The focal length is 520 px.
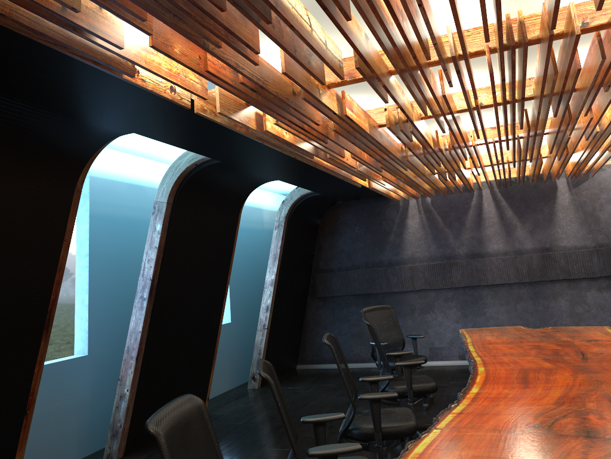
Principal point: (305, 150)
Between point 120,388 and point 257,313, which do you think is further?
point 257,313

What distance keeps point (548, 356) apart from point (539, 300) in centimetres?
439

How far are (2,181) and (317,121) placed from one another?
2.47 meters

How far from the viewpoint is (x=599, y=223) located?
8633 mm

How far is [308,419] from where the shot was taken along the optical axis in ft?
11.2

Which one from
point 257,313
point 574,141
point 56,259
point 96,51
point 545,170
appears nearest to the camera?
point 96,51

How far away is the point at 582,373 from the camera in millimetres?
3978

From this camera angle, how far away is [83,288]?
6.20 meters

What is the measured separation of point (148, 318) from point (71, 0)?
4392 mm

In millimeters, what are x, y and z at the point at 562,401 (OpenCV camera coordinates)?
(1604, 1561, 3268)

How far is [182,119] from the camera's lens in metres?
4.27

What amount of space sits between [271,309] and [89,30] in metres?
7.11

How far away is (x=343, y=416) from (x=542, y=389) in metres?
1.39

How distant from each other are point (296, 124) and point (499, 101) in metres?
1.93

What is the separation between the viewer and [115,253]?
668 cm

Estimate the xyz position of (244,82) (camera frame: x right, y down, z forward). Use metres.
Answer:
(-0.38, -0.43, 3.26)

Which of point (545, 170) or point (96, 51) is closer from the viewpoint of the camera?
point (96, 51)

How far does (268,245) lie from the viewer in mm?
10913

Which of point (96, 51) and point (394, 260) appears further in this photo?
point (394, 260)

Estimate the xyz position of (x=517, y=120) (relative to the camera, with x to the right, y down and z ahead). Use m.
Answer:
(2.95, -0.42, 7.30)

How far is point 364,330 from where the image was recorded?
9.71 m

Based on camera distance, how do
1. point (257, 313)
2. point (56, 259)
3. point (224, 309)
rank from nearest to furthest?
point (56, 259) < point (224, 309) < point (257, 313)

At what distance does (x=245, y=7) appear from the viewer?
2.41 metres
